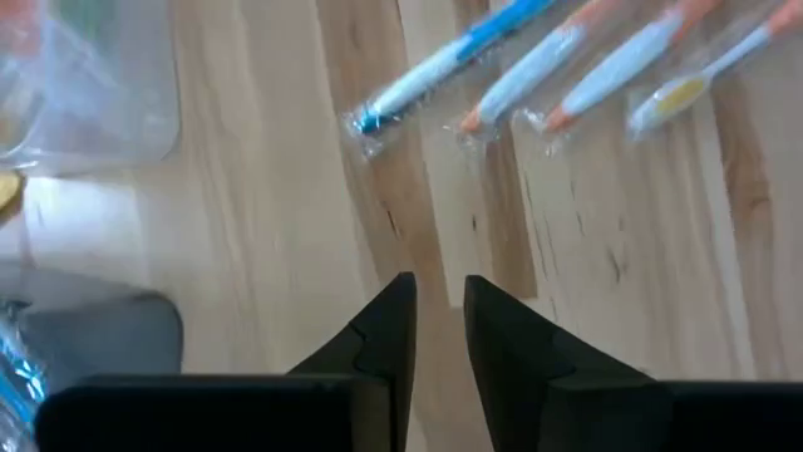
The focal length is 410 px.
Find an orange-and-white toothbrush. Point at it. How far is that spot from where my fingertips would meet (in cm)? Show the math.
Where the fingertips would meet: pixel (442, 300), depth ≈ 11.0 cm
Orange-and-white toothbrush: pixel (661, 33), depth ≈ 18.0 cm
Ahead = object depth − fingertip depth = 18.0 − 11.0 = 7.0 cm
Right of the fingertips ≈ 10.5 cm
Down from the fingertips ≈ -10.7 cm
Total distance = √(ahead² + right² + down²) = √(7.0² + 10.5² + (-10.7)²) = 16.5 cm
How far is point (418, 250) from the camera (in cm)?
20.9
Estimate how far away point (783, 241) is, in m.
0.175
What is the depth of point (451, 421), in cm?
20.8
